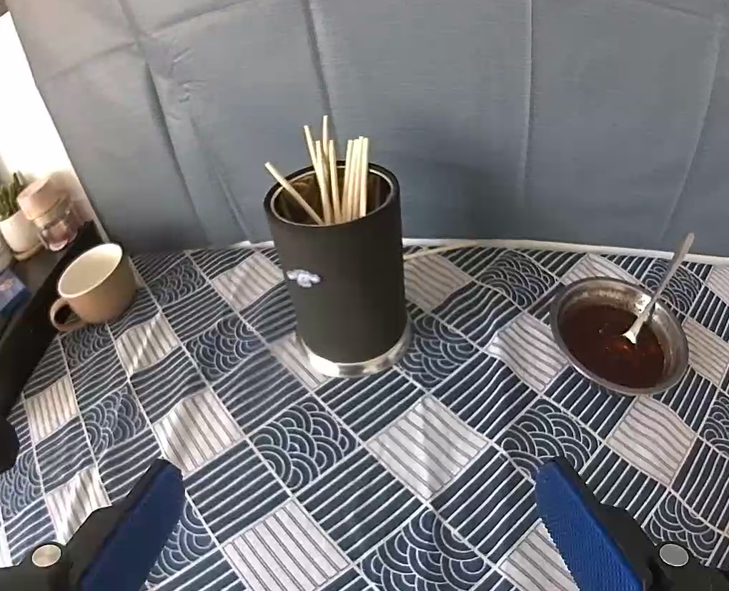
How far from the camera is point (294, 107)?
43.1cm

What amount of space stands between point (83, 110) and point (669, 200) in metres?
0.729

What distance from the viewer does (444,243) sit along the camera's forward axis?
0.534m

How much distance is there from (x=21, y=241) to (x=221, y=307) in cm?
36.6

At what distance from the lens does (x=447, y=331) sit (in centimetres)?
43.6

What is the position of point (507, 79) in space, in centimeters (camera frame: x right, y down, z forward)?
(13.9, -21.4, 37.9)

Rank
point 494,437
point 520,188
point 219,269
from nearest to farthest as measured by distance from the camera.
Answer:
1. point 494,437
2. point 520,188
3. point 219,269

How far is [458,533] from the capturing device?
28.8 centimetres

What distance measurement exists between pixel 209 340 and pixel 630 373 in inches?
16.95

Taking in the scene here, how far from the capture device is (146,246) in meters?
0.594

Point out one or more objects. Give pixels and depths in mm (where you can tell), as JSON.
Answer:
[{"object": "black cylindrical holder", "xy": [345, 287], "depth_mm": 343}, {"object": "beige mug", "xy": [93, 287]}, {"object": "metal spoon", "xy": [655, 297], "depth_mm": 381}]

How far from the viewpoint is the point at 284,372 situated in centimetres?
41.8

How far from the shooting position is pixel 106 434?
37.5 cm

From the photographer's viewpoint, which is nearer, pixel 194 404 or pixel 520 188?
pixel 194 404

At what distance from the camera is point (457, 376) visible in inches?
15.58

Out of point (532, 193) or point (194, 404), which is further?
point (532, 193)

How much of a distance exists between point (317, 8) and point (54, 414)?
1.677 feet

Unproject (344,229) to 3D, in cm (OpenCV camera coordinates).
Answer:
(-1.4, -4.7, 30.9)
